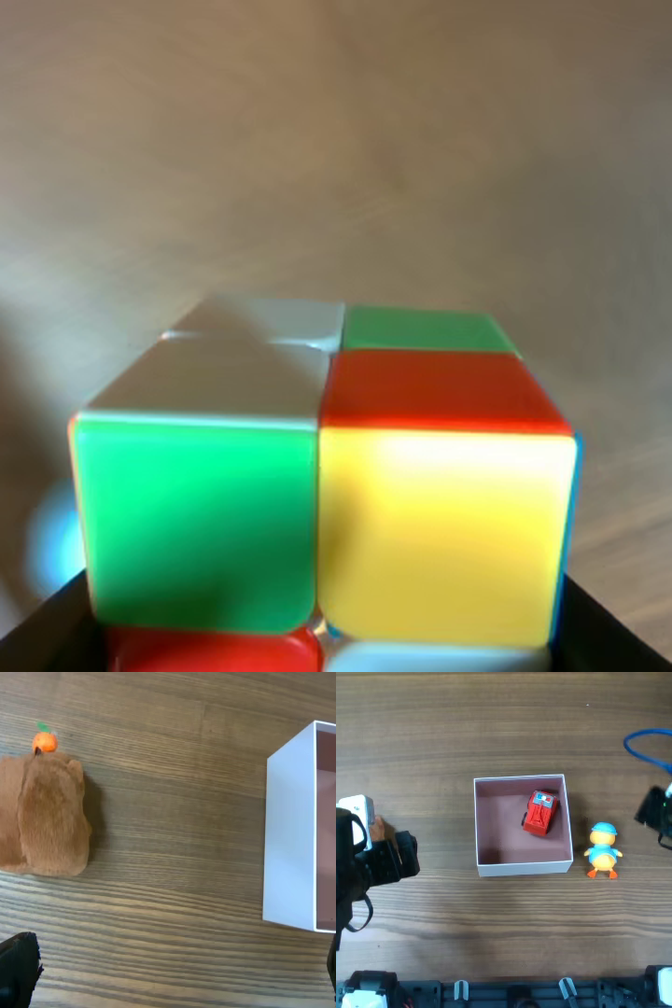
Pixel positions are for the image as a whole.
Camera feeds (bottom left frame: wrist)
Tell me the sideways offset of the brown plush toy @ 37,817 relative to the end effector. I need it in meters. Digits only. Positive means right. -0.107
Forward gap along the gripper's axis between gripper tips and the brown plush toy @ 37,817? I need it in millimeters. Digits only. 133
